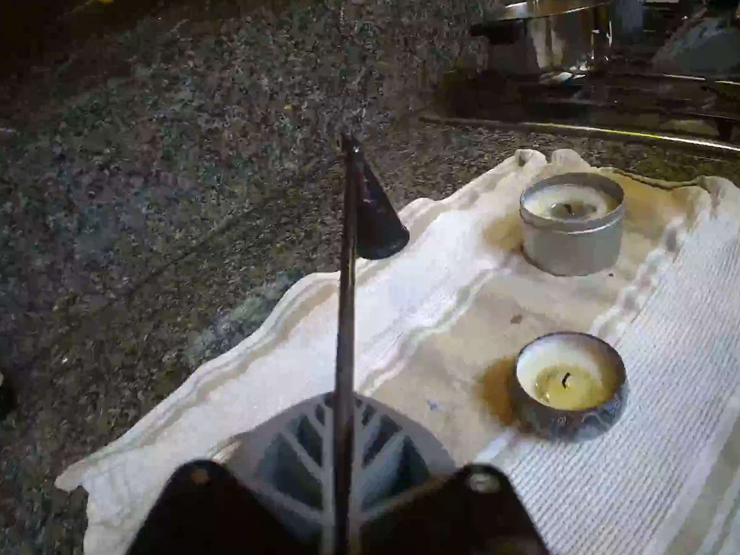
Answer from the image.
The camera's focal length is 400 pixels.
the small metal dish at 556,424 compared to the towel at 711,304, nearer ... The small metal dish.
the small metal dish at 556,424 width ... 2.4 inches.
